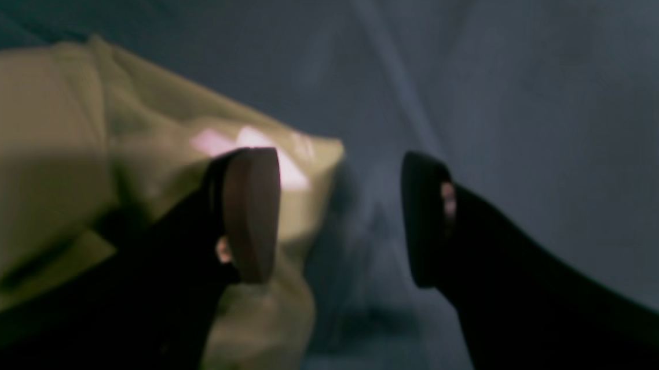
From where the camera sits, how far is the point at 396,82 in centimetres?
14.8

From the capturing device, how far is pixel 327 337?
0.147 metres

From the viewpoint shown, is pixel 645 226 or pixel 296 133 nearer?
pixel 645 226

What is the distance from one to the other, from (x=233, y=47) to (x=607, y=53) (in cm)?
17.7

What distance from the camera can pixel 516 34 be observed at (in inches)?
5.24

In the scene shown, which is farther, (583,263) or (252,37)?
(252,37)

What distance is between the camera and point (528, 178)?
0.126 metres

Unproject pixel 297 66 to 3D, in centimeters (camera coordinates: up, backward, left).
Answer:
(6.2, -16.7, 1.7)

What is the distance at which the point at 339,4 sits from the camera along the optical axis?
16.2 centimetres

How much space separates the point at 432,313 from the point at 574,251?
5.9 centimetres

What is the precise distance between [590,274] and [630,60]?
8.4 centimetres

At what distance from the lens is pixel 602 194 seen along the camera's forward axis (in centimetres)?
11.7

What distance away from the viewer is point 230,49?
0.183 metres

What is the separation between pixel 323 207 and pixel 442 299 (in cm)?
6.6

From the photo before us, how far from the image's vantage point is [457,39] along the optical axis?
0.462 feet

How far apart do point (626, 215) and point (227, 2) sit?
21.9 cm

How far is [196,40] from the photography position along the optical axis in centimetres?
19.2

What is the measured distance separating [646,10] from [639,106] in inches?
1.53

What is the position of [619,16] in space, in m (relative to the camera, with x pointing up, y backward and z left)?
(0.067, -0.121, -0.115)

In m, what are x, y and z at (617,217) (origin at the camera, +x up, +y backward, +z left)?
(-0.012, -0.115, -0.107)
